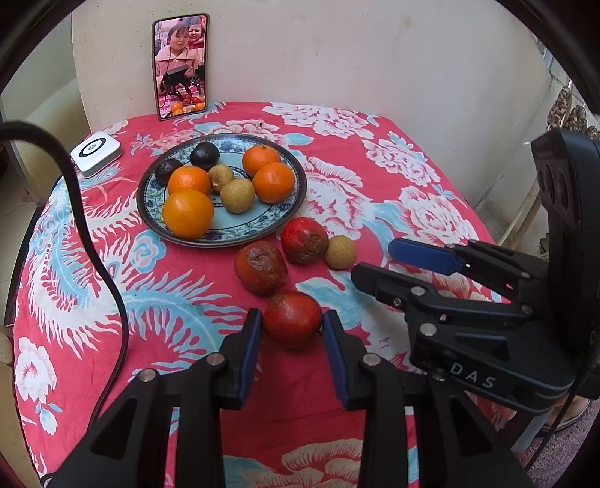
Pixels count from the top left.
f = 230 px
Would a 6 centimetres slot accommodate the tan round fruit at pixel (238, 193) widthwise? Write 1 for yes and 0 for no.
1
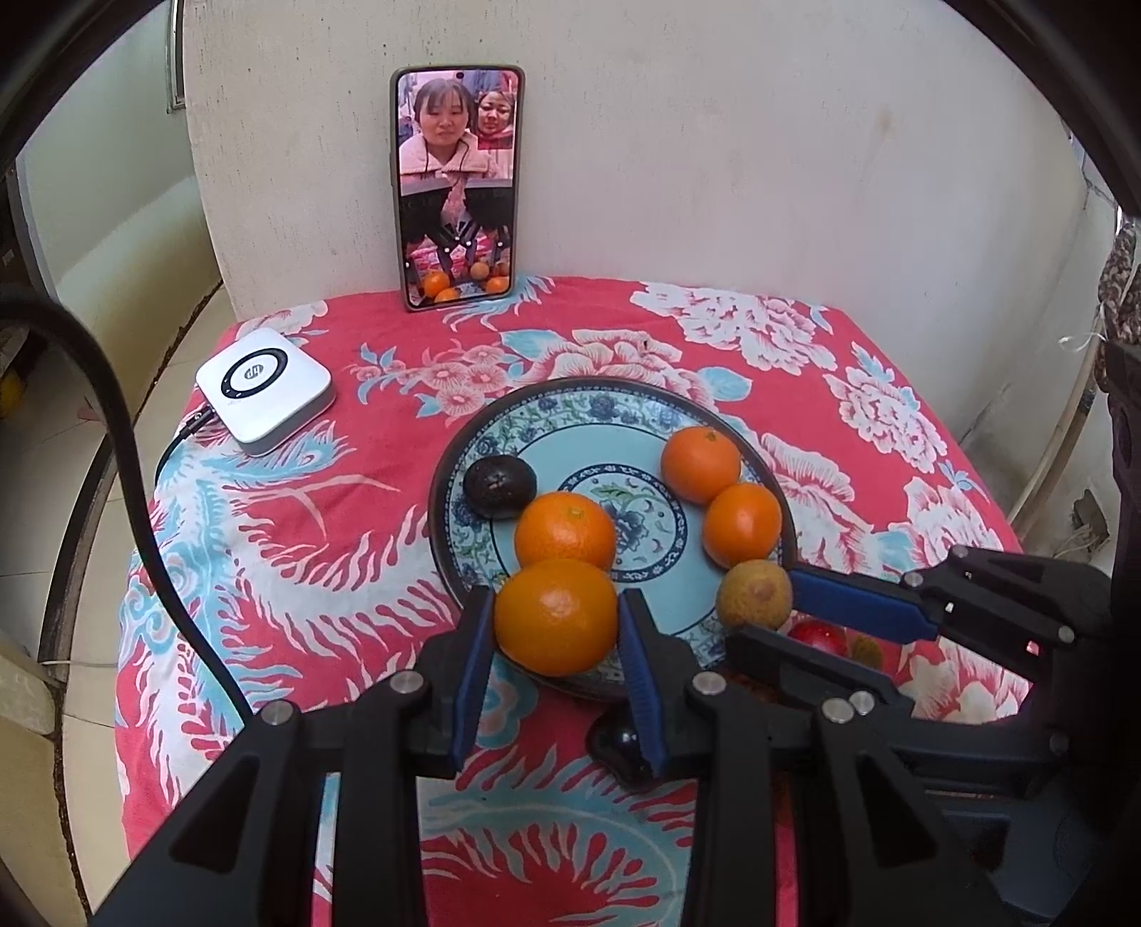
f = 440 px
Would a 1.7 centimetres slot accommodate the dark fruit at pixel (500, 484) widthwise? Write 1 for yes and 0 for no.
0
